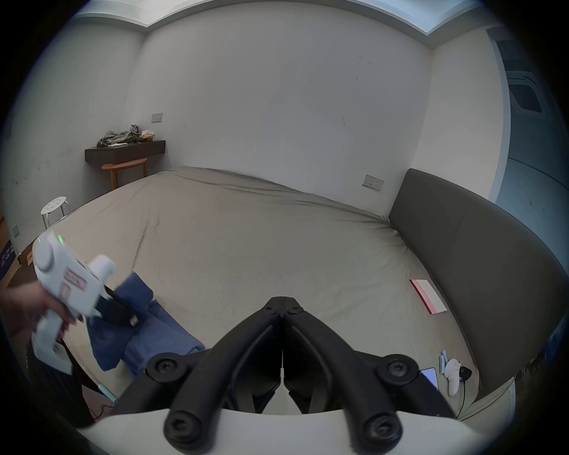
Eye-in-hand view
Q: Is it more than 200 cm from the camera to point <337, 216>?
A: nope
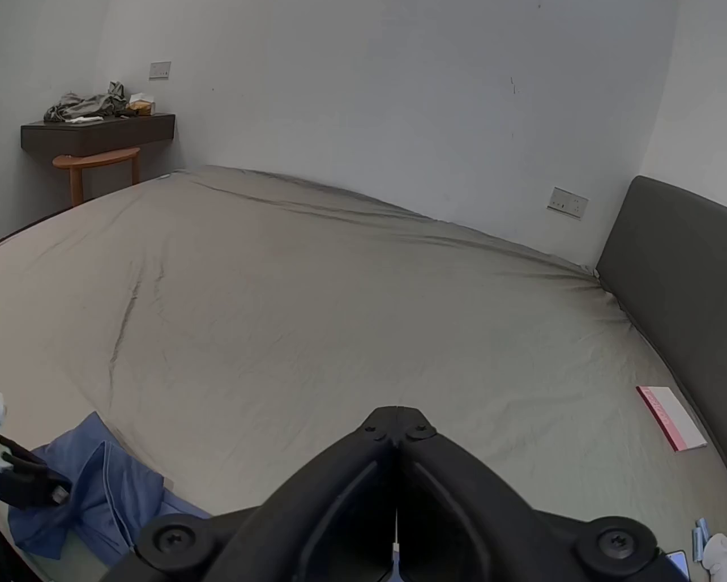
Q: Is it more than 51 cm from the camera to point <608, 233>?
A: yep
